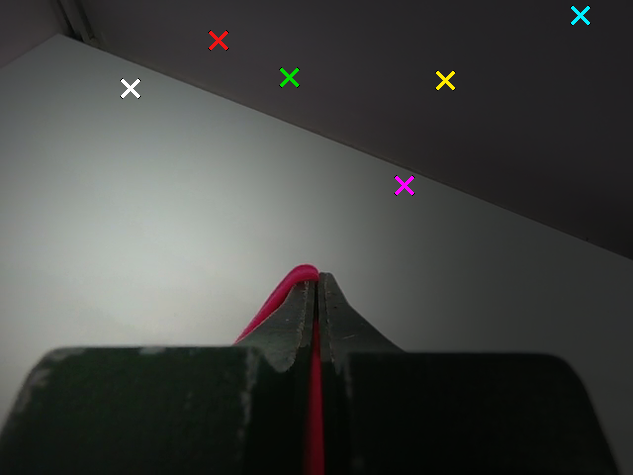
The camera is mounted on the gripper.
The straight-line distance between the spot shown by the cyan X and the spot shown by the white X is 42 centimetres.
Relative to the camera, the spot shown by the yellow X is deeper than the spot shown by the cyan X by 8 centimetres.
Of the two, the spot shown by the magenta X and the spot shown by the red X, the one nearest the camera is the spot shown by the magenta X.
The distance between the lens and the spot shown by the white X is 42 centimetres.
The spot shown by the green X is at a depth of 43 centimetres.
